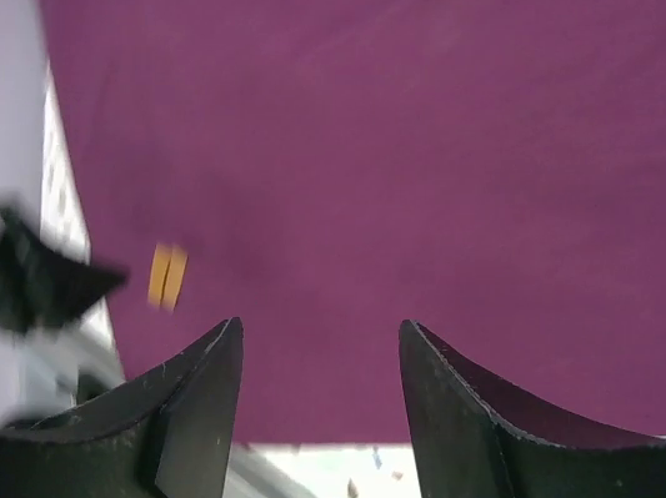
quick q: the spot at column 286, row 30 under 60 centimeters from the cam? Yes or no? yes
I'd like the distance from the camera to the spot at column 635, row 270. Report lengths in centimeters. 26.9 centimeters
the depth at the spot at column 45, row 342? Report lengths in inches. 26.9 inches
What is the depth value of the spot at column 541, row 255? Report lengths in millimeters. 297 millimeters
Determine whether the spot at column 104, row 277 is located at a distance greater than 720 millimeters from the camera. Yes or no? no
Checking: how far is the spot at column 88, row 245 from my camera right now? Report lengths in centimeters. 59.0 centimeters
